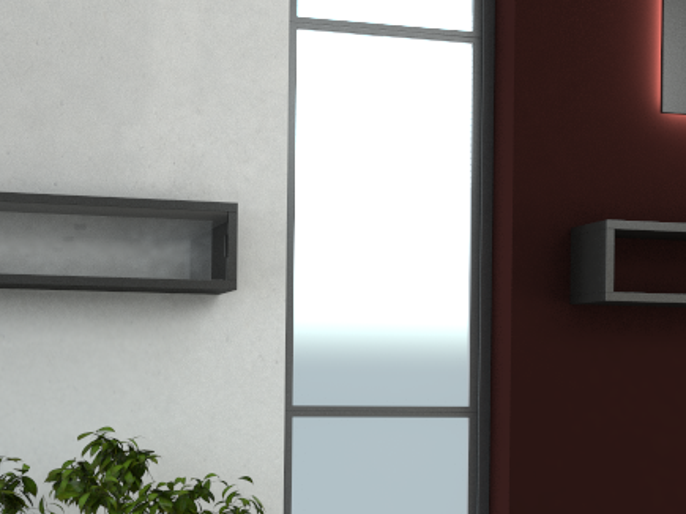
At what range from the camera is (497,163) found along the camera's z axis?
563 cm

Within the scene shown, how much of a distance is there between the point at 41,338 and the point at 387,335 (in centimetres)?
137

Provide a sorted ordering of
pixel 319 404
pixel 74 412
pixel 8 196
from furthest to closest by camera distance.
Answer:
pixel 319 404 → pixel 74 412 → pixel 8 196

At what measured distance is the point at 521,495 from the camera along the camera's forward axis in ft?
17.6

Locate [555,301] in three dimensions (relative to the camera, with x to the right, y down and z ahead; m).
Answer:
(0.83, 0.18, 5.48)

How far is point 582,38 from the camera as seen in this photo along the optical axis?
18.4 feet

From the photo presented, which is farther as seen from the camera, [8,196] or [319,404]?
[319,404]

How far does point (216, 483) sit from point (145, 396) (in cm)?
41

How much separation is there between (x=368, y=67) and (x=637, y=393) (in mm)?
1675

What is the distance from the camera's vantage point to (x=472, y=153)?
18.6 feet

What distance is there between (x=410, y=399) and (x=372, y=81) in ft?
4.13

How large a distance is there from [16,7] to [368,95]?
139 centimetres

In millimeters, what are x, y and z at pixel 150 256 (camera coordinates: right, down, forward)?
(-650, -1, 4745)

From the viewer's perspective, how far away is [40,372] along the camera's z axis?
4.90m

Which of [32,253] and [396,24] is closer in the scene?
[32,253]

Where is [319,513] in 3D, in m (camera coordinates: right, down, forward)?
(-0.09, 0.99, 5.37)

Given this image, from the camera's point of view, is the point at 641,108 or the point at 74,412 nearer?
the point at 74,412

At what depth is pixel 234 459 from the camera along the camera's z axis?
508cm

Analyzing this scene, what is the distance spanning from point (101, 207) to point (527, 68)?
1.82 m

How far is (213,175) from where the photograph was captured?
5.14 m

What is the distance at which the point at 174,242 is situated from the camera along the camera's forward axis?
4.77m

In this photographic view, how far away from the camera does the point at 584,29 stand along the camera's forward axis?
5.60m

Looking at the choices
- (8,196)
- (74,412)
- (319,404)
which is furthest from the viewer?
(319,404)
